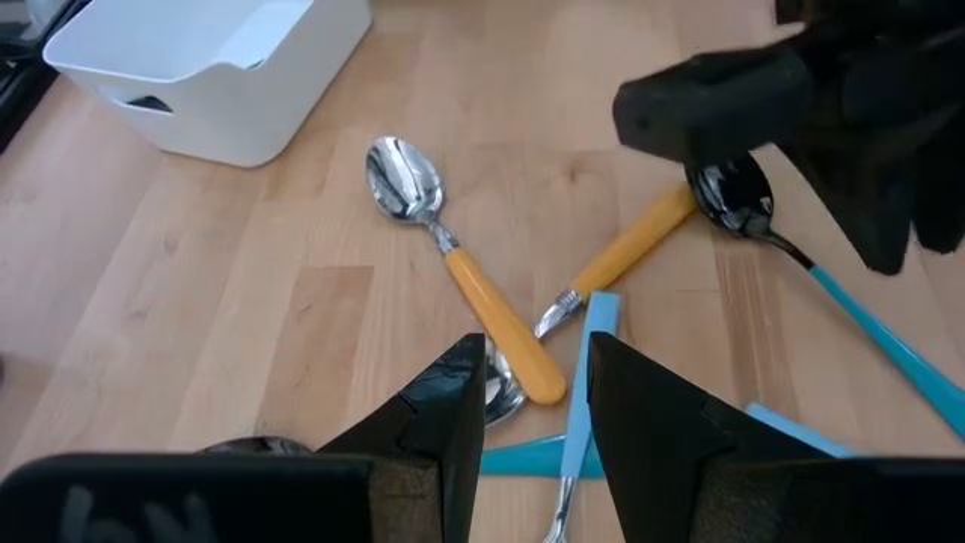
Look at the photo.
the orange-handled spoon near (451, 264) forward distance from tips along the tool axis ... 15.3 cm
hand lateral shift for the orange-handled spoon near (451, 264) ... Left 2.9 cm
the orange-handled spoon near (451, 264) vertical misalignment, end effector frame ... Down 2.9 cm
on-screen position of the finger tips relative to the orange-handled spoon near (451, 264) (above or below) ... Below
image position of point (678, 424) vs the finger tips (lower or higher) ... Lower
